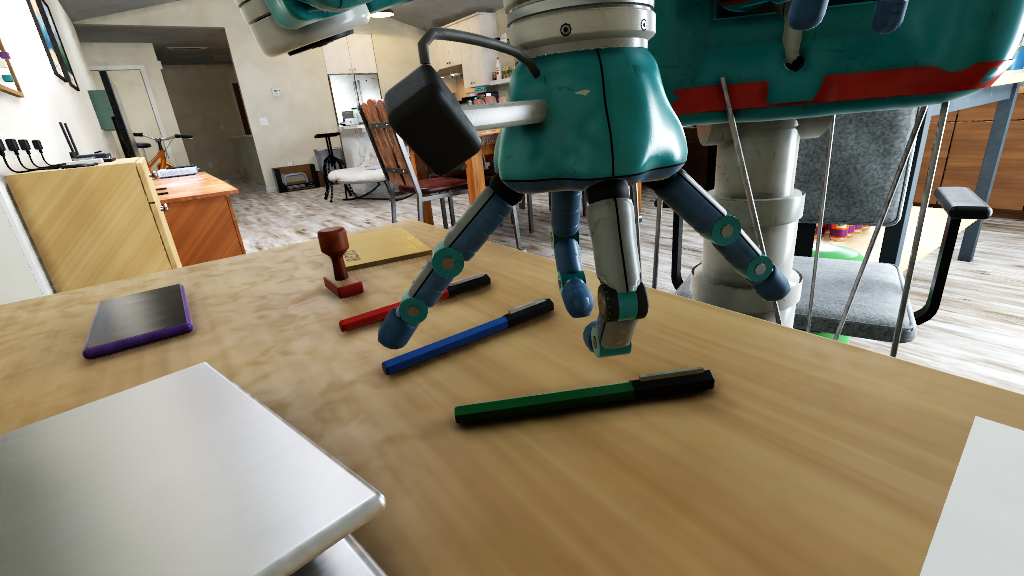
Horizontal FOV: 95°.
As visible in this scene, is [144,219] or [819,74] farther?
[144,219]

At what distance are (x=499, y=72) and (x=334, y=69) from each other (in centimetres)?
288.4

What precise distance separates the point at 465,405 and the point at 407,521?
0.068m

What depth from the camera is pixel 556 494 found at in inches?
7.72

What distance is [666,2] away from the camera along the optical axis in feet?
1.577

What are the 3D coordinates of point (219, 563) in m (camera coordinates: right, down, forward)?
(-0.071, 0.067, 0.115)

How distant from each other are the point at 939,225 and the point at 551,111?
2.816m

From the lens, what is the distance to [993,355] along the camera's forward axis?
5.214ft

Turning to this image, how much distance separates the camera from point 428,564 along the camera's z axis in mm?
170

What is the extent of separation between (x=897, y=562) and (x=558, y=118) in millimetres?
190

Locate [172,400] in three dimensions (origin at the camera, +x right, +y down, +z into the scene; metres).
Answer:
(-0.168, 0.056, 0.233)

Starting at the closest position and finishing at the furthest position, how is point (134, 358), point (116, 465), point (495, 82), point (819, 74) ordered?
point (116, 465)
point (134, 358)
point (819, 74)
point (495, 82)

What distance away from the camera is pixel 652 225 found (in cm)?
362.7

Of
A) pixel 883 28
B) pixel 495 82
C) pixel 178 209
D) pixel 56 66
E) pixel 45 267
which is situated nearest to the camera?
pixel 883 28

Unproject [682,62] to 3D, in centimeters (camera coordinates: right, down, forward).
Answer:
(18.5, -24.5, 51.1)

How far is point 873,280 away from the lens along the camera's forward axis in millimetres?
1086

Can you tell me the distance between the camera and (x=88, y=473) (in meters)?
0.174

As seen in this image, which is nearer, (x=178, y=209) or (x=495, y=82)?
(x=178, y=209)

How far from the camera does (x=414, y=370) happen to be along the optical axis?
30.4 centimetres

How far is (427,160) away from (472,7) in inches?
327.32

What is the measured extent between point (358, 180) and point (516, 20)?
572.6 centimetres

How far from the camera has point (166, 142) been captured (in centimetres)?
795.5

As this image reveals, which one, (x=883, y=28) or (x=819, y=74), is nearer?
(x=883, y=28)
